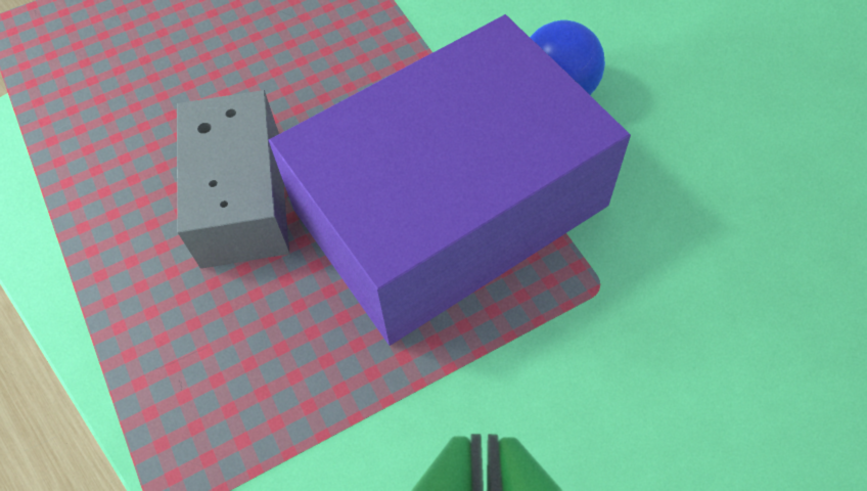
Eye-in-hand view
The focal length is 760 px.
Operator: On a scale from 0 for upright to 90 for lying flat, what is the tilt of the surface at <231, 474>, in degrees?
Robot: 90
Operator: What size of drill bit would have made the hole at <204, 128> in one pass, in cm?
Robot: 0.9
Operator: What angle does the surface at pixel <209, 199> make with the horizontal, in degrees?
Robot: 0
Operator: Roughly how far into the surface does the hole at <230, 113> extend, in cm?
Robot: 0.5
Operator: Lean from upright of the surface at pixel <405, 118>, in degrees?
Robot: 90
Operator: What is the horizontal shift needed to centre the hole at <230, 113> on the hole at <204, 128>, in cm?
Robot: 1.9
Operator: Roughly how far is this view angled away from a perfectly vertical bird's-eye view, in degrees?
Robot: 30
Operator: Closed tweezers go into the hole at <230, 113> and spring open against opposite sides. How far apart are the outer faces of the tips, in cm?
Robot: 0.7
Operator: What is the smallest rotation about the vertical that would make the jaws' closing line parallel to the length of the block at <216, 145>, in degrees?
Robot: 79
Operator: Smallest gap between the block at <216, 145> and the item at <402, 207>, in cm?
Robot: 0.5
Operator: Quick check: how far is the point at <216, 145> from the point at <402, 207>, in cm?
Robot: 13.9
